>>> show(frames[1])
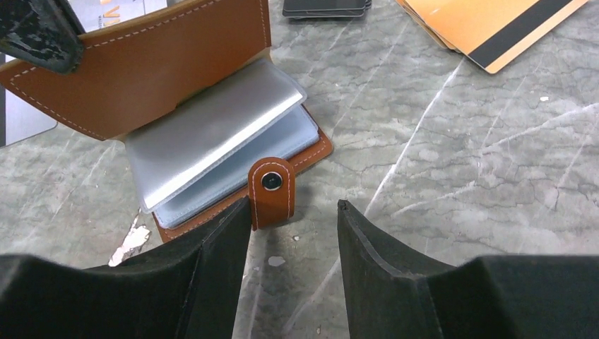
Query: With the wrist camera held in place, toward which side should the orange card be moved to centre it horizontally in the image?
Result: left
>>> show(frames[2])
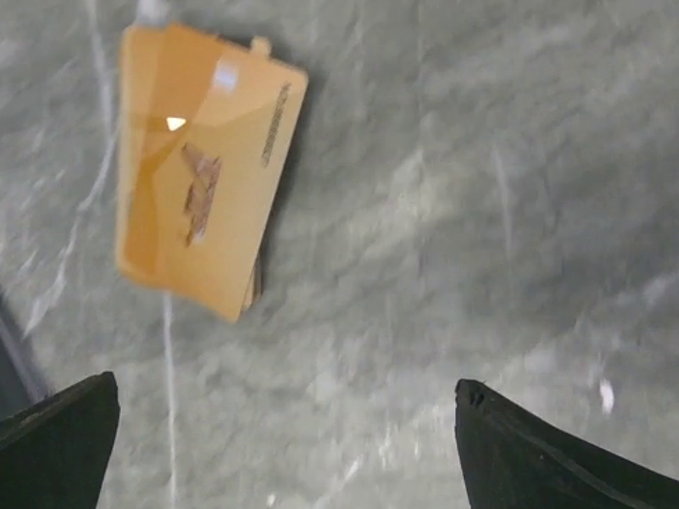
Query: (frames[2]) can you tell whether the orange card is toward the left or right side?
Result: left
